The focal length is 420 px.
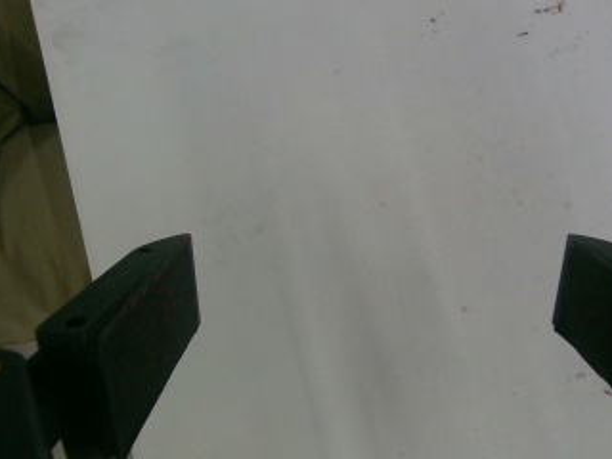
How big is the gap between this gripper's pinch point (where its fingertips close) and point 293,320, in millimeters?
88

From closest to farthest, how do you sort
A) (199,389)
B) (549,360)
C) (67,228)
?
(549,360), (199,389), (67,228)

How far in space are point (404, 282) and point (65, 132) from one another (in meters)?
0.177

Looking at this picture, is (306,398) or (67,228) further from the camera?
(67,228)

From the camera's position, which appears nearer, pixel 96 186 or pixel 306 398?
pixel 306 398

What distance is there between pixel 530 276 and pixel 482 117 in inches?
2.91

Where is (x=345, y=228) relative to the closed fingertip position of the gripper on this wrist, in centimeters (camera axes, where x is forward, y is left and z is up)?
(7.7, -0.1, 0.7)

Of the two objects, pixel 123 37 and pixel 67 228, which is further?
pixel 67 228

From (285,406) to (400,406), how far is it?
51 millimetres

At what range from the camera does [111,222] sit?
0.204 meters

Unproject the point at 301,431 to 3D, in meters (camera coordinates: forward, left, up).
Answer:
(0.185, 0.002, -0.090)

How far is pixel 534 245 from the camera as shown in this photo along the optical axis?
0.577ft

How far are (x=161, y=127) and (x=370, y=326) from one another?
0.135m

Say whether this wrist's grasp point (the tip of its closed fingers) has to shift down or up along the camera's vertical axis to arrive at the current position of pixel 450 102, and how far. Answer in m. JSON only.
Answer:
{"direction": "up", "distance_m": 0.064}

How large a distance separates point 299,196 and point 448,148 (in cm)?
7.1

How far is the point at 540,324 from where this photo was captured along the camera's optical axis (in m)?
0.173

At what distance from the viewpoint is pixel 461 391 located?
6.95 inches

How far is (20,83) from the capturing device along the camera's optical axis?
1.207ft

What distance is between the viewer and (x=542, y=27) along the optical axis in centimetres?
18.1

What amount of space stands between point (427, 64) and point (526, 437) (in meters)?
0.171

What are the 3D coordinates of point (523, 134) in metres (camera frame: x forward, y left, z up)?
(0.179, -0.098, 0.043)

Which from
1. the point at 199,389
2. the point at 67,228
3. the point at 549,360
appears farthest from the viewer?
the point at 67,228

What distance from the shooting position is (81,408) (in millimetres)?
64

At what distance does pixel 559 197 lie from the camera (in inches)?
6.91

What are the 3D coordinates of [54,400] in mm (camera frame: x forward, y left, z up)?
(64, 37, -26)

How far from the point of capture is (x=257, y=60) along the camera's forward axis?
0.199 meters

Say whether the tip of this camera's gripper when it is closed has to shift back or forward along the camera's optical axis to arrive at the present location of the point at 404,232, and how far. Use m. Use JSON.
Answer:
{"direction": "forward", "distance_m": 0.073}
